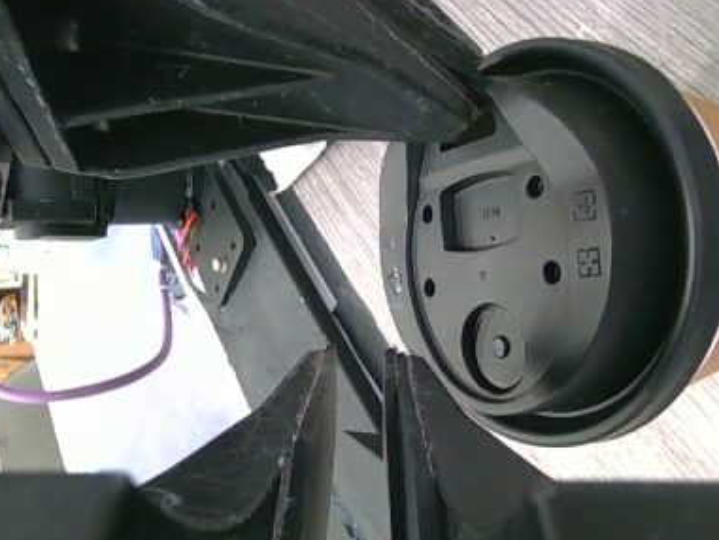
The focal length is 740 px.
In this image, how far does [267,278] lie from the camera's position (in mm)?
467

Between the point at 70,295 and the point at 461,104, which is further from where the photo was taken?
the point at 70,295

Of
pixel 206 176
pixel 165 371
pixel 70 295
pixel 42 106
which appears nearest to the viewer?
pixel 42 106

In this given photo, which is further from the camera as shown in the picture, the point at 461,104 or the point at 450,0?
the point at 450,0

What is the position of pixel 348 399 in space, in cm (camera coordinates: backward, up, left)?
(-40.0, -7.0, 0.6)

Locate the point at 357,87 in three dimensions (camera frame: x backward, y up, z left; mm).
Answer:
(-135, 33, 0)

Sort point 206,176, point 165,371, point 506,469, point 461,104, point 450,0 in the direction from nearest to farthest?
point 506,469
point 461,104
point 450,0
point 206,176
point 165,371

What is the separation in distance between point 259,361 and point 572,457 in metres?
0.247

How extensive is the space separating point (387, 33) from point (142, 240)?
55.8 centimetres

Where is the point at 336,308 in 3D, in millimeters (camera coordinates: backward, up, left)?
(-423, -22, 13)

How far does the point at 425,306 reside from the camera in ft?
0.585

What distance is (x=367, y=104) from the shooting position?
0.142 metres

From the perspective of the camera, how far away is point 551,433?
0.503ft

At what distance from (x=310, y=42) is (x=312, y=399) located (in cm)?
5.5

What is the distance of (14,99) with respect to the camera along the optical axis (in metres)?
0.114

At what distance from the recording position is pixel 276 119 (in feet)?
0.493

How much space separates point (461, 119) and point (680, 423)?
0.493 feet

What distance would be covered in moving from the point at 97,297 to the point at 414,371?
707 millimetres

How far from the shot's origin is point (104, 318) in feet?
2.479

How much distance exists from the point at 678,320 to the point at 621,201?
0.079 feet

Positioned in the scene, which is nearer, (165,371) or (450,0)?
(450,0)

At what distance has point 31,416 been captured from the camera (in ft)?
4.188

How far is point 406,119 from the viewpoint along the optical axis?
147 mm
